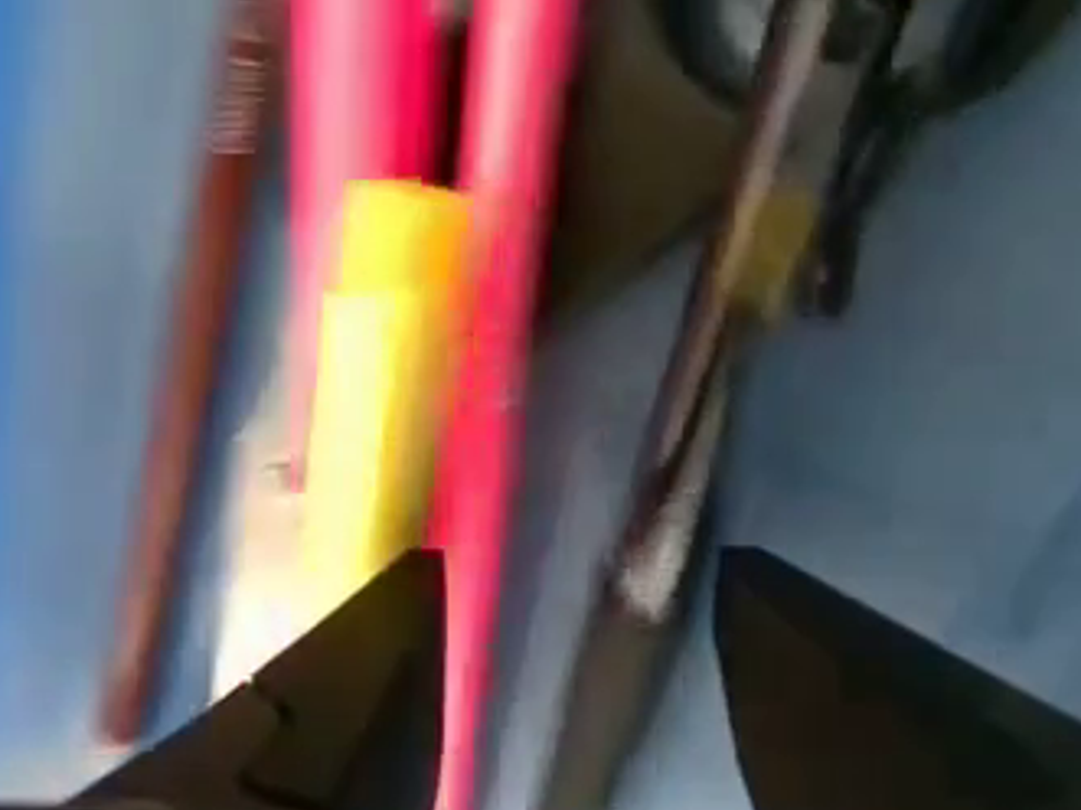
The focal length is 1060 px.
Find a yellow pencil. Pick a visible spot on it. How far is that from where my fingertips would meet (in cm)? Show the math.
Where the fingertips would meet: pixel (581, 588), depth ≈ 10.9 cm
Yellow pencil: pixel (377, 370), depth ≈ 9.6 cm
Forward = object depth − fingertip depth = 9.6 − 10.9 = -1.3 cm
Right of the fingertips ≈ -2.0 cm
Down from the fingertips ≈ -2.2 cm
Straight-line distance = √(forward² + right² + down²) = √((-1.3)² + (-2.0)² + (-2.2)²) = 3.2 cm
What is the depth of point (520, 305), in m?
0.11
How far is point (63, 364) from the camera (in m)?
0.16
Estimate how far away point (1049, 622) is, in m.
0.10
